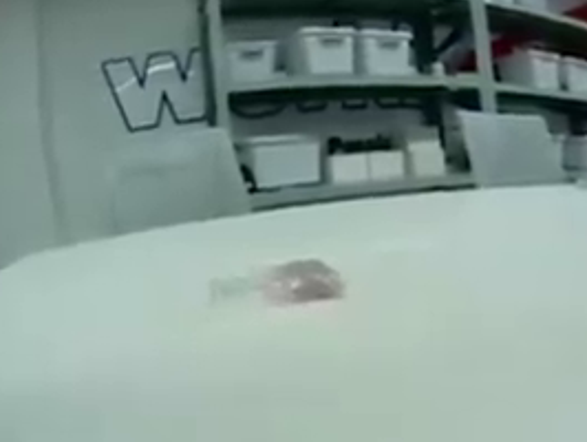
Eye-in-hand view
sensor-to-spot at column 20, row 133 distance (cm): 229
the spot at column 20, row 133 ↔ the spot at column 292, row 164 distance (cm): 154
the spot at column 252, row 160/the spot at column 157, row 166 farther from lens: spot at column 252, row 160
depth of the spot at column 305, row 87 (cm): 231
camera range to the spot at column 292, row 164 (cm): 244
range to the spot at column 109, row 268 (cm): 80
